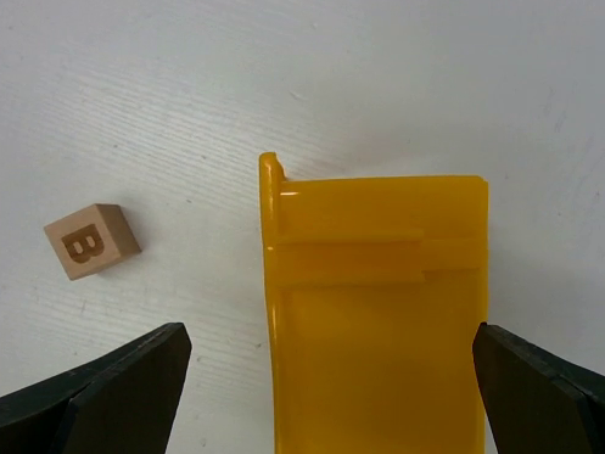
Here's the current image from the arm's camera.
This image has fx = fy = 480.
Prompt: After a horizontal flip of this photo, the gripper would be on which side of the tan cube @ (x=93, y=239): right or left?
Response: left

Prompt: Turning the photo upside down by flipping it top to bottom, on which side would the tan cube @ (x=93, y=239) appear, right or left?
Response: left

